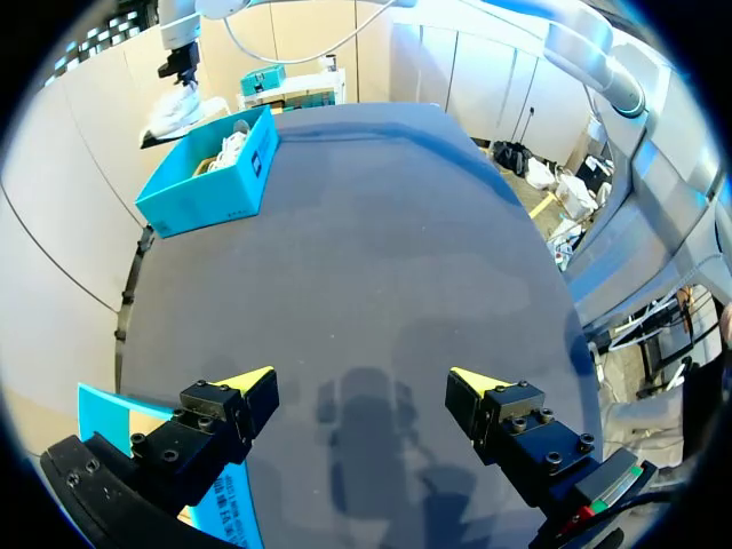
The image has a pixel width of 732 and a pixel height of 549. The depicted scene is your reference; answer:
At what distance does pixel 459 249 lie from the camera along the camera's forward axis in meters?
0.428

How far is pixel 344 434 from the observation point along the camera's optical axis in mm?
280

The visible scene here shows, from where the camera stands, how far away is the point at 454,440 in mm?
268

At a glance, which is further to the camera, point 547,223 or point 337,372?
point 547,223

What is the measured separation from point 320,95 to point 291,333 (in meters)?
2.019

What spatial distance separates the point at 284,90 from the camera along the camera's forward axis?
50.88 inches

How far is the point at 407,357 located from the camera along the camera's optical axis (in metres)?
0.334

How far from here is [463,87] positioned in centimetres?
149.1

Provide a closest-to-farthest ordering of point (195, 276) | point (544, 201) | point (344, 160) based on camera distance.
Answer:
point (195, 276)
point (344, 160)
point (544, 201)

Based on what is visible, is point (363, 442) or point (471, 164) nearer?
point (363, 442)

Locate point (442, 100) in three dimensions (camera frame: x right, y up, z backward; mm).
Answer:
(708, 1623, -1645)

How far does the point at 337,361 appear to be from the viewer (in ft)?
1.089

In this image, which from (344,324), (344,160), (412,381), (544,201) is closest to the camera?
(412,381)

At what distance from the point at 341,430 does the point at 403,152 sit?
0.657 m

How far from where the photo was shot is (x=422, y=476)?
244mm

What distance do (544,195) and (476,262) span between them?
7.176ft

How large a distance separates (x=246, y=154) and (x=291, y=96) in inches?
73.58

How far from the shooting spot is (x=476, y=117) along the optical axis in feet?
5.688

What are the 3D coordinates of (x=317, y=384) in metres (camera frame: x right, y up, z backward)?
(-0.065, -0.147, -0.315)

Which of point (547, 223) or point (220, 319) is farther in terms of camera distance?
point (547, 223)

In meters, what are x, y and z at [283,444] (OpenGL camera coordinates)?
(-0.112, -0.229, -0.269)

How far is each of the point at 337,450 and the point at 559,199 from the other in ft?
8.631

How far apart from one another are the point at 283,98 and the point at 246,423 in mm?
2344
